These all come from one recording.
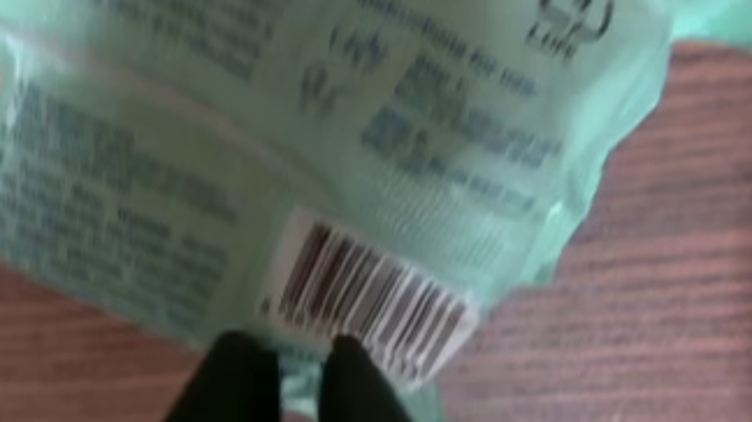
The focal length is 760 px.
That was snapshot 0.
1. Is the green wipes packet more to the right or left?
left
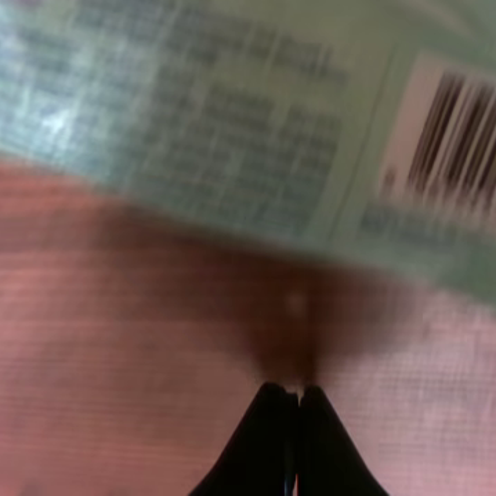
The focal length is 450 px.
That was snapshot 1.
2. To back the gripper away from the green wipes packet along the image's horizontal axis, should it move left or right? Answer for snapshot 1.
left
